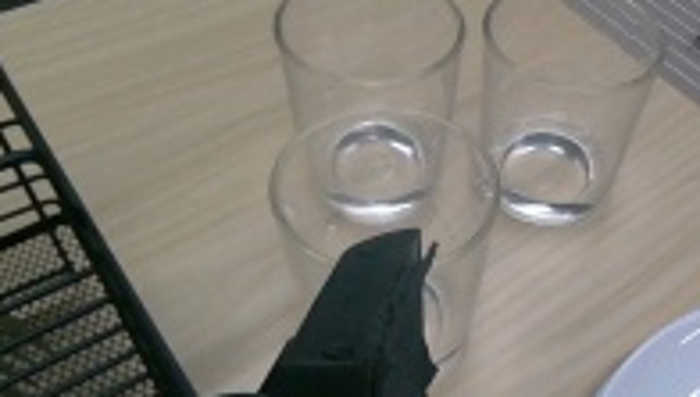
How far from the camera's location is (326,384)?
76 millimetres

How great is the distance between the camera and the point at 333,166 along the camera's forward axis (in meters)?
0.287

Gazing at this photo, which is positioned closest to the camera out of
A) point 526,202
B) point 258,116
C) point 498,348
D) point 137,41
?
point 498,348

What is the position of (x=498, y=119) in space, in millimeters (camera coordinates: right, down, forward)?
(61, -33, 318)

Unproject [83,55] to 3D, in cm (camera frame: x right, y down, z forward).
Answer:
(-13.4, -7.3, 43.9)

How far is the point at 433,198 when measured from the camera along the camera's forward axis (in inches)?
11.58

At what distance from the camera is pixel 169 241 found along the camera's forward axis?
1.155 feet

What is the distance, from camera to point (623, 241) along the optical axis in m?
0.339

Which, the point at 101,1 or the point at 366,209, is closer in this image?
the point at 366,209

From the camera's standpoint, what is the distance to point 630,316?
31.1 centimetres

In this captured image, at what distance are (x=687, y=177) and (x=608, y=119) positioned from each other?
0.093 m

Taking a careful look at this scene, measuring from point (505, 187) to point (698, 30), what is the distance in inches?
7.80

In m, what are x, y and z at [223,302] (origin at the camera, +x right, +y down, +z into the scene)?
(-0.050, 0.043, 0.328)

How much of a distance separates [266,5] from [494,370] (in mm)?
264

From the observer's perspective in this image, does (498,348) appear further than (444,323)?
Yes

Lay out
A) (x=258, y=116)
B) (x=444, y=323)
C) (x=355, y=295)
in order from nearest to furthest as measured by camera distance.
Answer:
(x=355, y=295) < (x=444, y=323) < (x=258, y=116)

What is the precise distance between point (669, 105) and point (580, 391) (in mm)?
186

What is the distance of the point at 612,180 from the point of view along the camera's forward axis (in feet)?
1.114

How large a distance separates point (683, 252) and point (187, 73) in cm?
26.5

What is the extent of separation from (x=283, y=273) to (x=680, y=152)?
0.206 metres

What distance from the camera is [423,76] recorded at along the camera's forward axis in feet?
0.956

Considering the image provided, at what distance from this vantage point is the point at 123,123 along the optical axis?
403 mm

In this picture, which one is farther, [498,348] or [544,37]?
[544,37]
